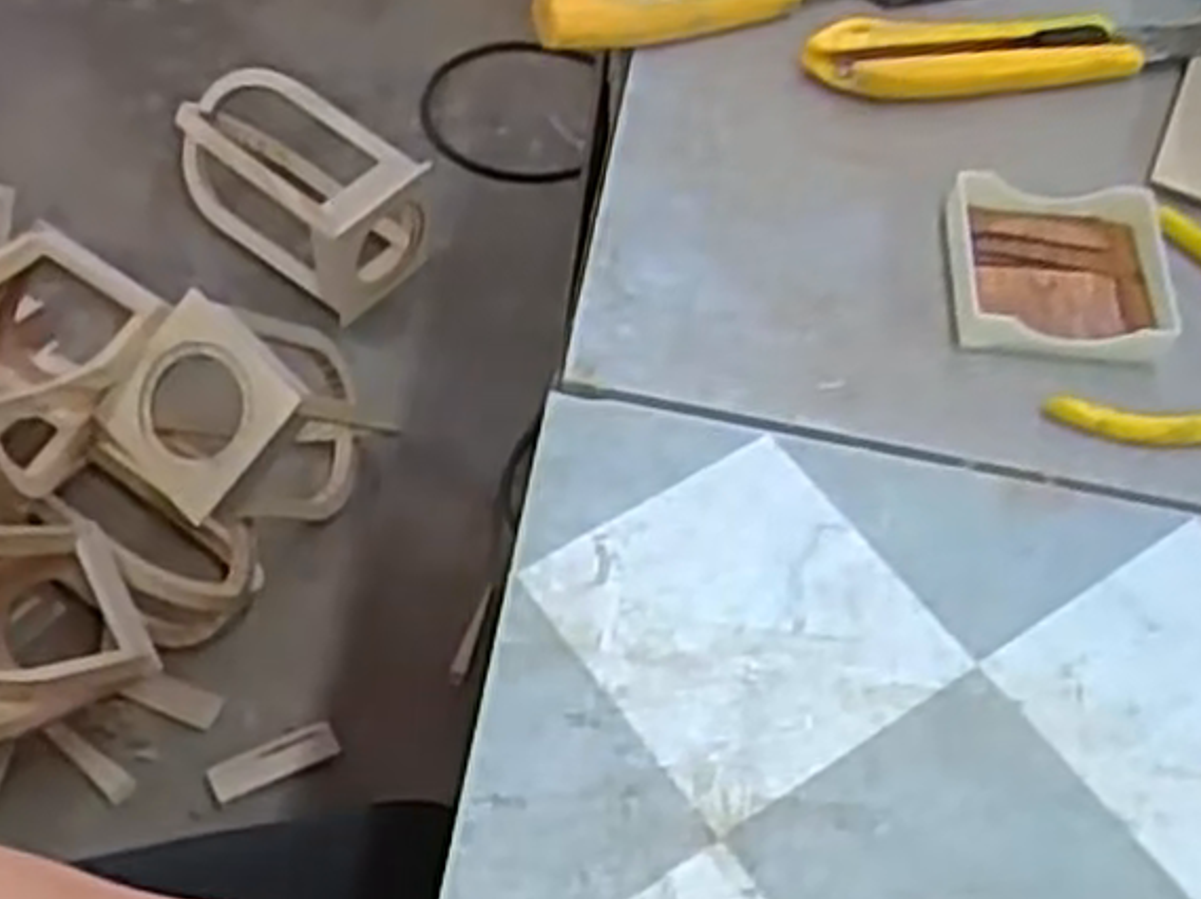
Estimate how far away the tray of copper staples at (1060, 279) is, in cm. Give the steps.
Edges: (946, 266), (1170, 268)
True size ≈ 8.3 cm
Size in the image = √((1170 - 946)² + (268 - 266)²) = 224 px
Focal length ≈ 1530 px
Depth = focal length × true size / size in the image = 1530 × 8.3 / 224 = 56.7 cm
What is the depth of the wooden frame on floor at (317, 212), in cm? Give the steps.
Edges: (182, 102), (411, 274)
True size ≈ 27.6 cm
Size in the image = √((411 - 182)² + (274 - 102)²) = 286 px
Depth = focal length × true size / size in the image = 1530 × 27.6 / 286 = 147.7 cm
